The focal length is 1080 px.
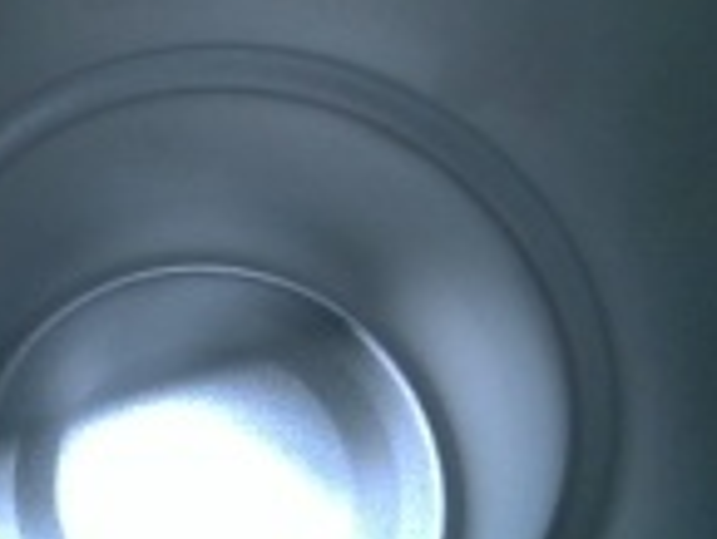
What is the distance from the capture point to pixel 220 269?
0.119 metres

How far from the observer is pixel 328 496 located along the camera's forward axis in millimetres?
114

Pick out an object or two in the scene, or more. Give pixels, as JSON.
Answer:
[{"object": "shiny metal cup", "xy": [299, 239]}]

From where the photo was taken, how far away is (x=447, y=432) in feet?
0.368

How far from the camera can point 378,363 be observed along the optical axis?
0.119 meters
